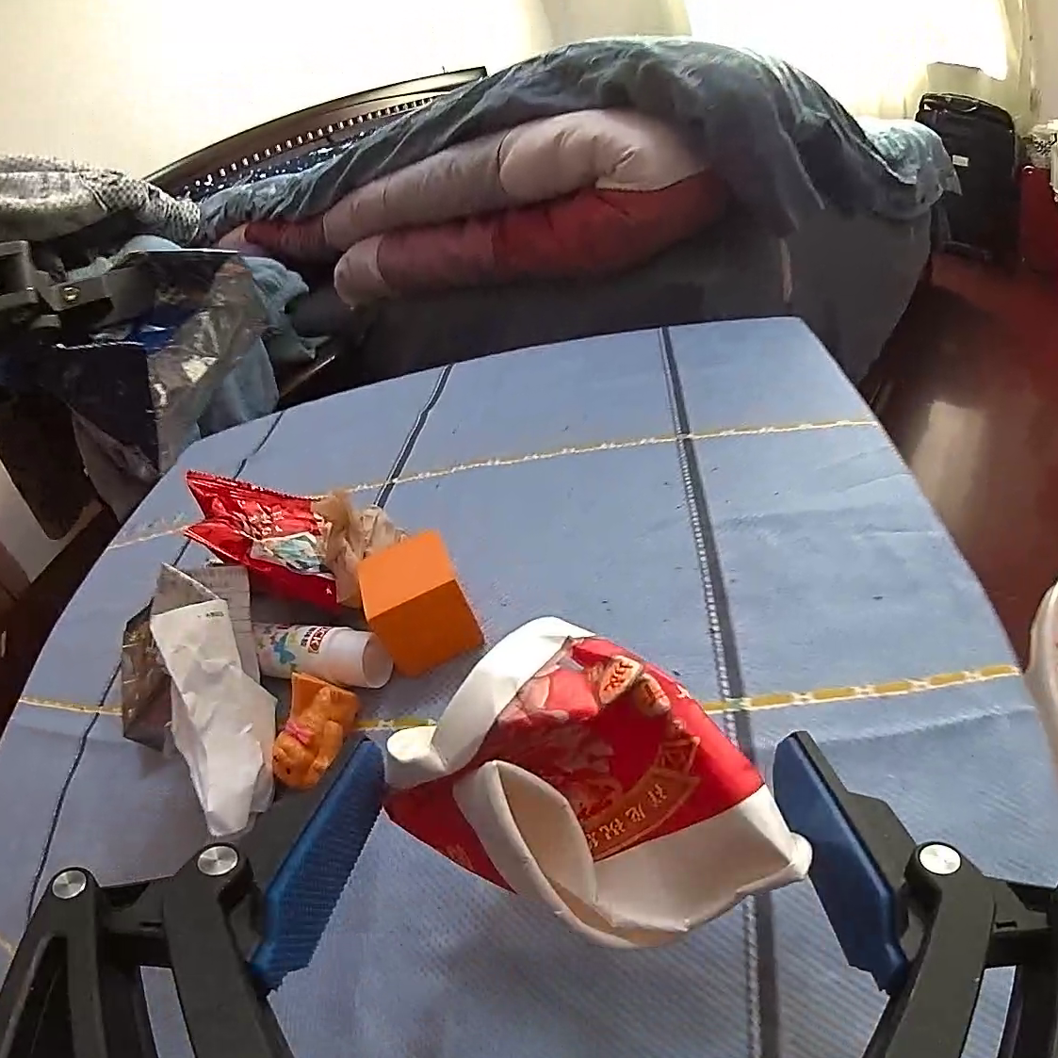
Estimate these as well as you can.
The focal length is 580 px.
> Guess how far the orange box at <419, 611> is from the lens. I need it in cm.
~19.4 cm
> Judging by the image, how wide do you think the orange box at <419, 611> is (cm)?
~3.5 cm
